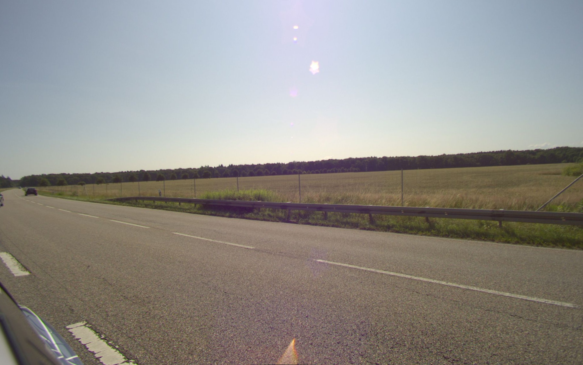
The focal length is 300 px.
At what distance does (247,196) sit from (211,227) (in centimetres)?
418

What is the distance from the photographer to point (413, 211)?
9832mm

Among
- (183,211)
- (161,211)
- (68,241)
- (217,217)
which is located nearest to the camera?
(68,241)

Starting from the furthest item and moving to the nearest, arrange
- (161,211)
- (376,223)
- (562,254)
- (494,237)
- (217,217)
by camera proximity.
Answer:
(161,211) → (217,217) → (376,223) → (494,237) → (562,254)

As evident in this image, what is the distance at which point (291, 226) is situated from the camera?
38.5ft

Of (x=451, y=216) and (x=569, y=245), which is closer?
(x=569, y=245)

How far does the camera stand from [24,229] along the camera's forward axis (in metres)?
11.9

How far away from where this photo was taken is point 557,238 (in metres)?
7.43

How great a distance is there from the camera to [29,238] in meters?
9.47

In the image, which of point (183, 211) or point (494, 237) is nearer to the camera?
point (494, 237)

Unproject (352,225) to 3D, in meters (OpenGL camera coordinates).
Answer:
(2.33, -1.52, -10.80)

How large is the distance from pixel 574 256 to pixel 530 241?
1209 mm

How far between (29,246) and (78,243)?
1.09 meters

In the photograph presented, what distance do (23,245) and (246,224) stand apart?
23.1ft

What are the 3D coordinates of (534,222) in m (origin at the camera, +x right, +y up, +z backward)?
(6.43, -1.03, -7.86)

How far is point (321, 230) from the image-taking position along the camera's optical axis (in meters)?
10.6

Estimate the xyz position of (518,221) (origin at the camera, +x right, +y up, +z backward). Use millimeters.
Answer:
(6167, -1025, -8068)

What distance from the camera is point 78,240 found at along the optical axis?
912 centimetres

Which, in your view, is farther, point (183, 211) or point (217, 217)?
point (183, 211)

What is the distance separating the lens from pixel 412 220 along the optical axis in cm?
1037

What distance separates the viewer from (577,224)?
7323 millimetres

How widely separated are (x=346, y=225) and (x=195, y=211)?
9.89 metres

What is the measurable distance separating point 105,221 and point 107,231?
12.4 ft
